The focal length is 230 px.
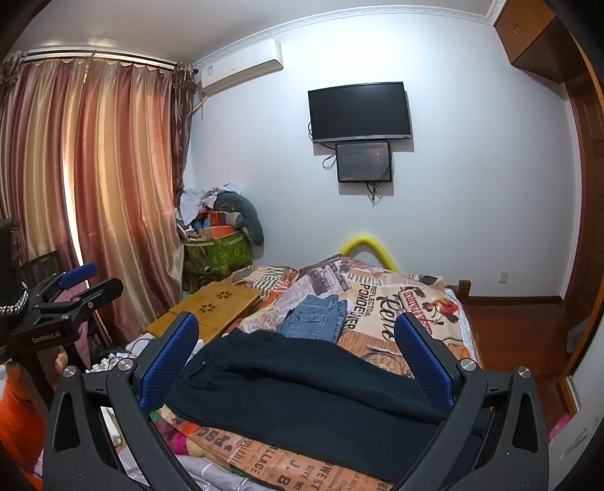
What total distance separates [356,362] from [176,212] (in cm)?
196.9

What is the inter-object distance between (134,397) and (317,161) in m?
1.820

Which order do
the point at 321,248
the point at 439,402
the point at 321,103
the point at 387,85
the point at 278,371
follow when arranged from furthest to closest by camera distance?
the point at 321,248, the point at 321,103, the point at 387,85, the point at 278,371, the point at 439,402

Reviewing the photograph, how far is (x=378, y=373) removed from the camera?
1.526 feet

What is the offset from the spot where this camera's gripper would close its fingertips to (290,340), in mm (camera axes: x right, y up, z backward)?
(-15, -206, -475)

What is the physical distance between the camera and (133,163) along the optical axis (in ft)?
4.742

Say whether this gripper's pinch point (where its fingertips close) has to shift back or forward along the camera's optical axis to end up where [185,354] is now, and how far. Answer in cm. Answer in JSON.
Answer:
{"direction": "back", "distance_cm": 3.2}

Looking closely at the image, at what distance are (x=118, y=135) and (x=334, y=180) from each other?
5.913 ft

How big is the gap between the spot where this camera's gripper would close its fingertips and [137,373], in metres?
0.090

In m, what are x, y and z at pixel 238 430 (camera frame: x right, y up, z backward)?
(-0.101, -0.314, -0.310)

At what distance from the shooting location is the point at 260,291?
1.148 m

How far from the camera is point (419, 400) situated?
0.352 m

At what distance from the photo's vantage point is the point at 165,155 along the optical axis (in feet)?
5.835

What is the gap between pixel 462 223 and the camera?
1.388 metres

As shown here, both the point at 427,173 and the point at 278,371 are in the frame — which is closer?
the point at 278,371

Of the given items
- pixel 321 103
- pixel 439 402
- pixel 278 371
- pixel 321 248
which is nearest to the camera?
pixel 439 402

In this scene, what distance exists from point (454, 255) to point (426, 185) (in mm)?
578

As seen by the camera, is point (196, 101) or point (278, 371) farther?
point (196, 101)

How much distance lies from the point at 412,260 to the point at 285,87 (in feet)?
5.681

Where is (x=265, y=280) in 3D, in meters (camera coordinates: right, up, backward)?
(-0.174, -0.163, -1.319)

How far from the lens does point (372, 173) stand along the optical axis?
1.495 meters

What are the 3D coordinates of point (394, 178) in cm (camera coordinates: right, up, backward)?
(70.9, 52.3, -151.0)

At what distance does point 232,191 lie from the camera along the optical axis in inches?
75.30

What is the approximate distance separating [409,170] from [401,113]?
1.352 feet

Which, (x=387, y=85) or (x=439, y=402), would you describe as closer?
(x=439, y=402)

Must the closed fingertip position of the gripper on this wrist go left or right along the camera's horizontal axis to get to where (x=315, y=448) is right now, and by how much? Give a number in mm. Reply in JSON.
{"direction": "right", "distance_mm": 30}

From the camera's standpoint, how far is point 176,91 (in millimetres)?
1677
